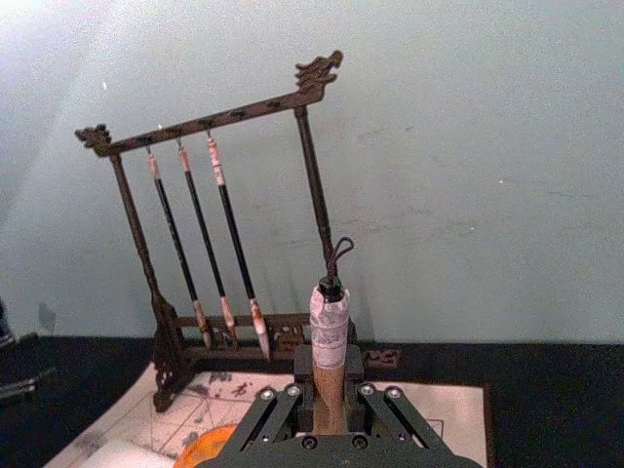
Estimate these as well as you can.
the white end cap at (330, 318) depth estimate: 12.8 centimetres
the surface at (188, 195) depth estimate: 59.3 centimetres
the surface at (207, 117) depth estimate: 40.3 centimetres
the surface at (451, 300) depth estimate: 49.8 centimetres
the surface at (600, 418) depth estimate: 35.1 centimetres
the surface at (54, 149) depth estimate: 66.4 centimetres
